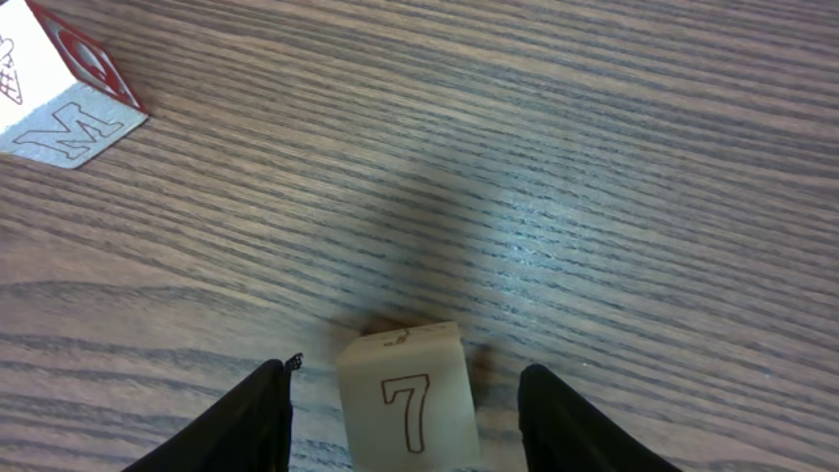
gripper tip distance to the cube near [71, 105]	11.8 cm
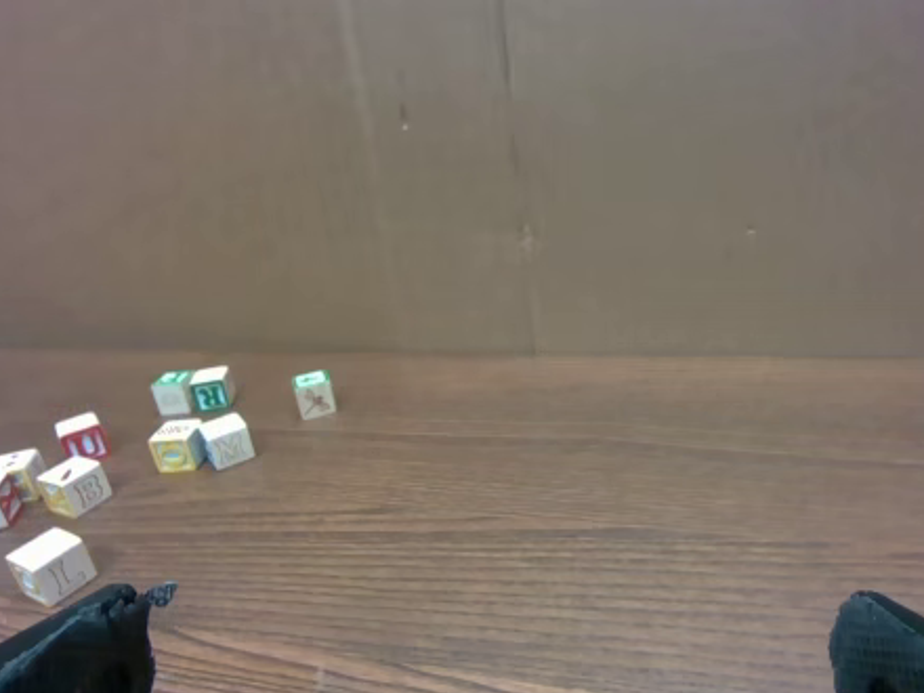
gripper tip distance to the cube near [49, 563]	40.1 cm
